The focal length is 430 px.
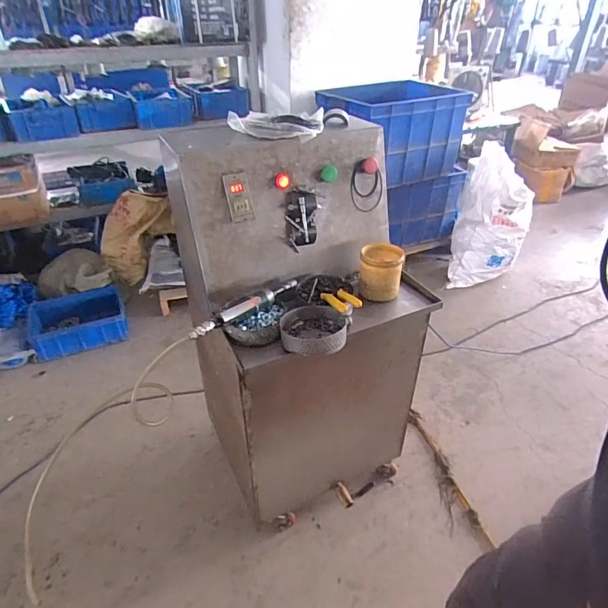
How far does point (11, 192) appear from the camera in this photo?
2199 millimetres

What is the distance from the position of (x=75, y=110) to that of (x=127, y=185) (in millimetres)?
459

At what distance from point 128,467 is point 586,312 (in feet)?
7.67

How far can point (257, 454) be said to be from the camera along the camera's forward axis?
103.2 centimetres

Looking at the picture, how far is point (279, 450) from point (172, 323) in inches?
51.50

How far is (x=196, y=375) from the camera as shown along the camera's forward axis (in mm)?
1895

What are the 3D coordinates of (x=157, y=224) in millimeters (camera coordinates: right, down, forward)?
(-863, -469, 2518)

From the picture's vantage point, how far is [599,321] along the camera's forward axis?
2.18 m

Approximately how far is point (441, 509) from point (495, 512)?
175 mm

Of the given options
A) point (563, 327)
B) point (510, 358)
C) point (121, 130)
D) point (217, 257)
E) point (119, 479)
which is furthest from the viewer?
point (121, 130)

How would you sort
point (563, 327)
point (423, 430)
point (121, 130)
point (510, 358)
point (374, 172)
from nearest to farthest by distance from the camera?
point (374, 172) < point (423, 430) < point (510, 358) < point (563, 327) < point (121, 130)

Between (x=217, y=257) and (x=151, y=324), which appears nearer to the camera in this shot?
(x=217, y=257)

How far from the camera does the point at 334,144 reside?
1.00 metres

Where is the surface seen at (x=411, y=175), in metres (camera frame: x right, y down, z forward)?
(0.568, -0.676, 2.268)

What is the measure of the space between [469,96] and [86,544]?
2.40 meters

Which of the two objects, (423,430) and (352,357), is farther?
(423,430)

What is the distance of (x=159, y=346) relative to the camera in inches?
79.02

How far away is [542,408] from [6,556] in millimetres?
1925

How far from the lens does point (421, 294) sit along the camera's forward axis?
3.473 ft

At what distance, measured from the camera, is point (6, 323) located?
6.608ft

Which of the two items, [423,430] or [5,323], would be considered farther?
[5,323]

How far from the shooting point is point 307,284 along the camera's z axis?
102.8cm

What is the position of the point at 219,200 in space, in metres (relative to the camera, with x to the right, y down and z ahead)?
(-0.183, -0.223, 0.920)
